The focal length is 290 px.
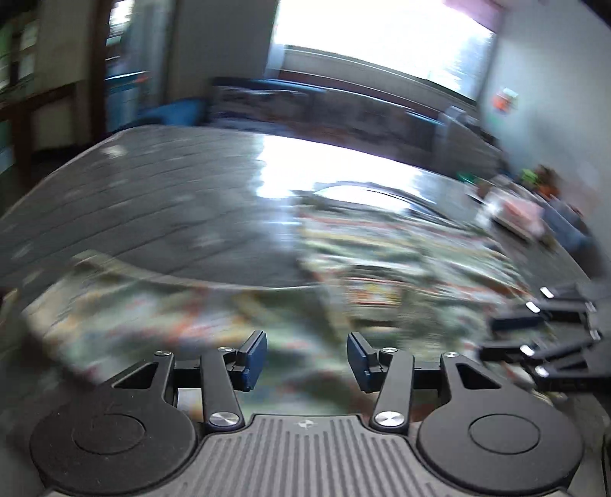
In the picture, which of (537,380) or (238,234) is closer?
(537,380)

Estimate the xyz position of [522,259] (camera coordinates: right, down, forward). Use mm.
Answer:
(393, -17, 411)

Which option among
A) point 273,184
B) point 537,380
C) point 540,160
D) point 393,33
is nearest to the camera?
point 537,380

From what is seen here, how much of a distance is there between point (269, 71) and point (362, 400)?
2.17 meters

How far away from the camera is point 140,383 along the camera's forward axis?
74 millimetres

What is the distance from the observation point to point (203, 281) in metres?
0.23

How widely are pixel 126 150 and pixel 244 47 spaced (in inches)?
67.10

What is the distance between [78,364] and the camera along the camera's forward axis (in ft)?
0.48

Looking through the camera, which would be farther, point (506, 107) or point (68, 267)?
point (506, 107)

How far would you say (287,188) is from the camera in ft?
1.33

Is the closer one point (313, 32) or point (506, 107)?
point (506, 107)

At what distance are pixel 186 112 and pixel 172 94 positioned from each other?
63.0 cm

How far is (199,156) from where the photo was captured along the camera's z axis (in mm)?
451

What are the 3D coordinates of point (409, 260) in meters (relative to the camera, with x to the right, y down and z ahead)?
(0.122, -0.010, 0.322)

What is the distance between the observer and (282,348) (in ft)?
0.65

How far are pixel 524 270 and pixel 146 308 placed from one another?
0.53m

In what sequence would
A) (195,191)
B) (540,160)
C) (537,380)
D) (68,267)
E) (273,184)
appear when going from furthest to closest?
(540,160)
(273,184)
(195,191)
(68,267)
(537,380)

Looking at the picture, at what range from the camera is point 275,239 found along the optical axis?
0.995 ft

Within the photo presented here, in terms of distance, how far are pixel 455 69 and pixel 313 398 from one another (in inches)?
130.40

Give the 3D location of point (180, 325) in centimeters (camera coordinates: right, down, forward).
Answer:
(-9.5, 4.3, 19.6)

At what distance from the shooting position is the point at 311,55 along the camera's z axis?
6.625 feet

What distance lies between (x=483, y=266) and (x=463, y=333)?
7.28 inches

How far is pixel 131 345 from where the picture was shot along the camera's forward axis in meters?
0.17
